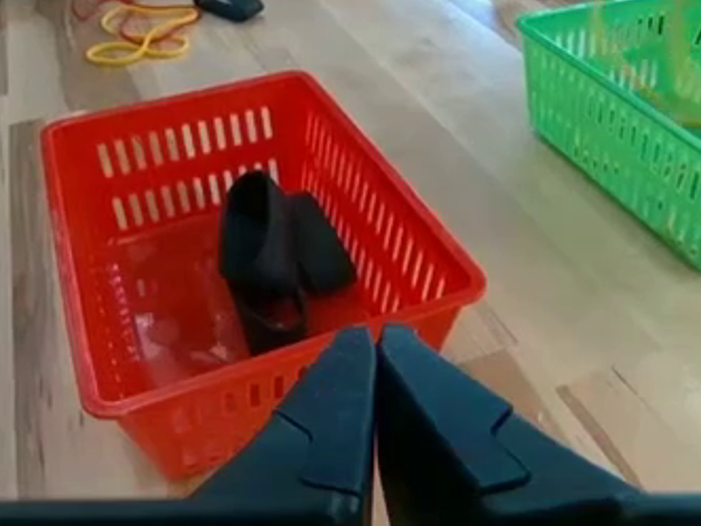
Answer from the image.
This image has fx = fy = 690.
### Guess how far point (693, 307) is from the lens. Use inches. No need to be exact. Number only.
11

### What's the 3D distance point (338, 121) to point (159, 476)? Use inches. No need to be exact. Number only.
6

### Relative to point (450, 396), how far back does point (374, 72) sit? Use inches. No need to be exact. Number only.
13

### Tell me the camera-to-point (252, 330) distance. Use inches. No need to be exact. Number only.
10

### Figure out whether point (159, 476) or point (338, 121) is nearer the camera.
point (159, 476)

